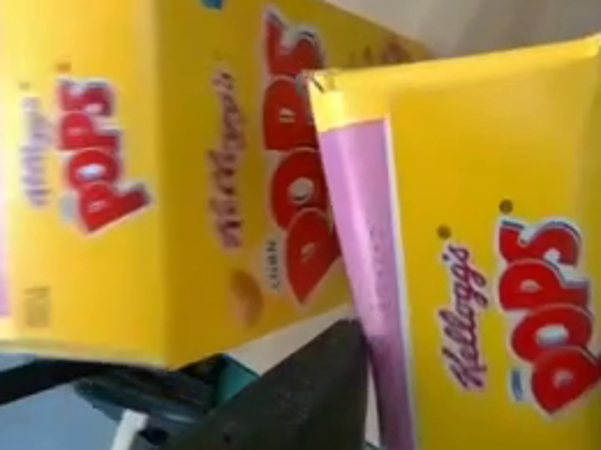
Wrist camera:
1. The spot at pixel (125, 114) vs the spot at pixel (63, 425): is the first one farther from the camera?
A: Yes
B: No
B
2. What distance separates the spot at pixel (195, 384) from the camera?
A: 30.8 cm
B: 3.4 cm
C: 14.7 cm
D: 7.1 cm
A
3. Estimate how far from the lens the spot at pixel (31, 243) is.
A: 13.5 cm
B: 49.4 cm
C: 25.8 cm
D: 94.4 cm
A
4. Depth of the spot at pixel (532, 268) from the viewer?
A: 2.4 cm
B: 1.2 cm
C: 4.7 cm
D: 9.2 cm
D
